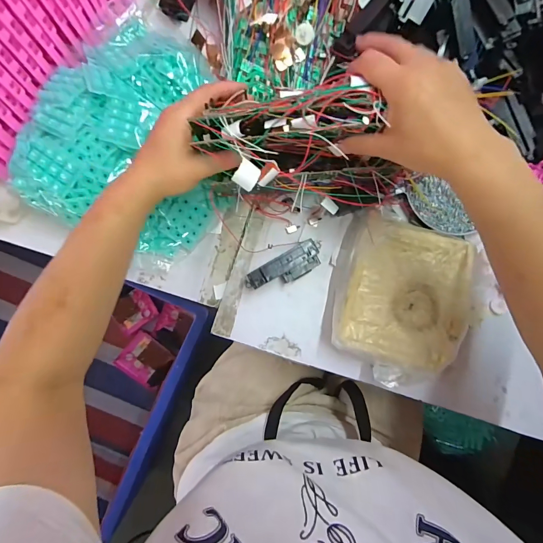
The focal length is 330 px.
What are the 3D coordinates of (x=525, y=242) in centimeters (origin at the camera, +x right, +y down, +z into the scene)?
(19.8, -2.2, 25.8)

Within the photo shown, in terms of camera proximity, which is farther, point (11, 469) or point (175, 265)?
point (175, 265)

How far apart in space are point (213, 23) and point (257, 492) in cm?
56.7

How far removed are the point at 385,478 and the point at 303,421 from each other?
0.19m

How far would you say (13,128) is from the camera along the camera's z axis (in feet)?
1.26

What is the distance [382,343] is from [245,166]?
0.28 metres

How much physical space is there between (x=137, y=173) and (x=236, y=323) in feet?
0.75

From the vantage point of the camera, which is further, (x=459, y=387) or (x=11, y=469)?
(x=459, y=387)

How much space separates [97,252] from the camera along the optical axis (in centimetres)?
31.5

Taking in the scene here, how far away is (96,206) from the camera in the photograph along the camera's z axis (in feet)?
1.03

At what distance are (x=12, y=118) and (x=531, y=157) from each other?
0.65 meters

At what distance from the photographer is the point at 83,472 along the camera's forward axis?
0.28 meters

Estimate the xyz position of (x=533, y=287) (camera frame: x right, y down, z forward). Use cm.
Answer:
(21.3, 1.3, 27.0)

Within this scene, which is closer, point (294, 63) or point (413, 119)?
point (413, 119)

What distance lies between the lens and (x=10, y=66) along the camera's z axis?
1.173 ft

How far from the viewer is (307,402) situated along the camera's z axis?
52.5 centimetres

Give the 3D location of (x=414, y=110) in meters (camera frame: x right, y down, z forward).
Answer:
(0.116, -0.130, 0.269)

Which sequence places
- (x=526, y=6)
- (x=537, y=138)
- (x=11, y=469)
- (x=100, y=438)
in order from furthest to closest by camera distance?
(x=100, y=438) → (x=537, y=138) → (x=526, y=6) → (x=11, y=469)

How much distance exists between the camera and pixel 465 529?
24.5cm

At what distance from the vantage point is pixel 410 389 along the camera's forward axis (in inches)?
17.52

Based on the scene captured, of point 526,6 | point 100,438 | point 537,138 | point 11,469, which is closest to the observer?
point 11,469

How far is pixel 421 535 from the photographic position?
24.5 cm

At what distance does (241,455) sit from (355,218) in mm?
320
